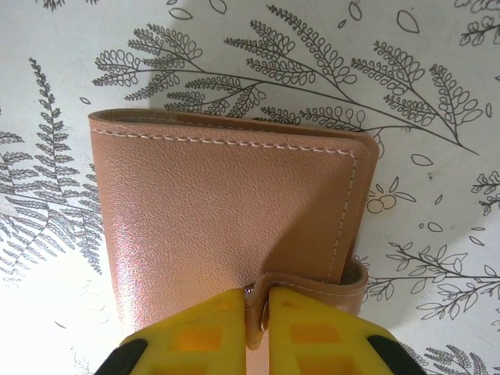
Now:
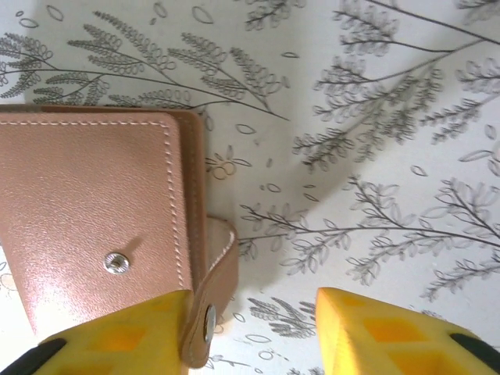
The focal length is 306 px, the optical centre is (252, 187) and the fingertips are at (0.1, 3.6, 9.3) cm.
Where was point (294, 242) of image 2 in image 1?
[440, 286]
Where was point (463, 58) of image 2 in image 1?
out of view
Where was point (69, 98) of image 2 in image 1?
[210, 106]
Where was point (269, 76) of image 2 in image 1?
[470, 102]
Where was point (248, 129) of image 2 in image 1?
[425, 160]
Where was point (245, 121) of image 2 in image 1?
[424, 151]
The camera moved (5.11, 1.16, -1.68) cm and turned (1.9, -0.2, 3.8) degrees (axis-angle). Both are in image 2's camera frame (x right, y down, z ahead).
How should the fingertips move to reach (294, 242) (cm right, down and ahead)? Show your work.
Match in image 1: (440, 286)
Lens distortion: small
Without the rotation = (440, 286) rotated by (-1.9, 0.2, -3.8) degrees = (450, 285)
Shift in x = 450 - 294 = 156 px
Pixels from centre = 450 - 252 = 198 px
Depth = (focal length × move right - pixels from centre × move ahead) / shift = (306 × 5.11 - 198 × (-1.68)) / 156 = (1563.66 - (-332.64)) / 156 = 1896.3 / 156 = 12.2 cm
Right of the camera = (x - centre x) × depth / focal length = (294 - 252) × 12.2 / 306 = 1.7 cm
Down from the camera = (y - centre y) × depth / focal length = (242 - 187) × 12.2 / 306 = 2.2 cm
From the fingertips = (right, down, depth) - fingertips = (1.7, 2.2, 12.2) - (0.1, 3.6, 9.3) = (1.6, -1.4, 2.9) cm
Between the fingers? no
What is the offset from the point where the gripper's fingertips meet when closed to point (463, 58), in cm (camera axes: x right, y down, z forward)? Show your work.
Match in image 1: out of view, so can't triangulate
Depth ≈ 9.0 cm
Right of the camera = (x - centre x) × depth / focal length = (463 - 252) × 9.0 / 306 = 6.2 cm
Down from the camera = (y - centre y) × depth / focal length = (58 - 187) × 9.0 / 306 = -3.8 cm
From the fingertips = (right, down, depth) - fingertips = (6.2, -3.8, 9.0) - (0.1, 3.6, 9.3) = (6.1, -7.4, -0.3) cm
Between the fingers? no
